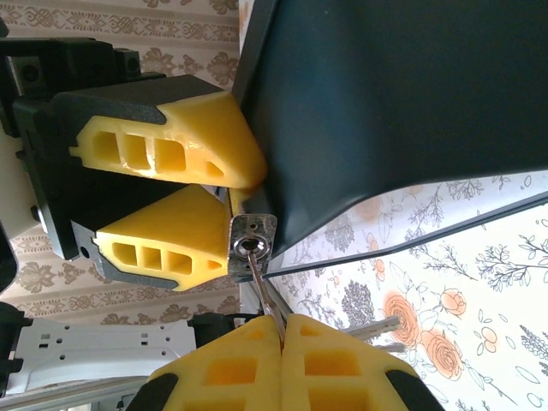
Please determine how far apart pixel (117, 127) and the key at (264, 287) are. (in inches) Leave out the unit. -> 2.8
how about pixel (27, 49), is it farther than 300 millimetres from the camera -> No
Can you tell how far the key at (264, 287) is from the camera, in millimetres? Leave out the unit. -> 103
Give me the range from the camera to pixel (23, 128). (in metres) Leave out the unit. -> 0.119
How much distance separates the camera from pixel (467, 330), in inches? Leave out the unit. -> 7.6
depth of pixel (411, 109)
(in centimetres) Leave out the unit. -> 6.7
